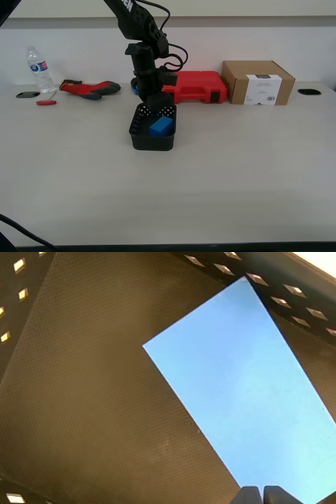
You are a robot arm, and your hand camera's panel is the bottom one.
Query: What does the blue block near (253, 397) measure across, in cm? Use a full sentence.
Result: A grasp on the blue block near (253, 397) requires a jaw opening of about 4.6 centimetres.
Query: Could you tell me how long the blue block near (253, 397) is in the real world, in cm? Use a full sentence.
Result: Physically, the blue block near (253, 397) is about 9.2 centimetres in length.
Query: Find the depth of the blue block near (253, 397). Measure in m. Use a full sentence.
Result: The depth of the blue block near (253, 397) is 0.157 metres.
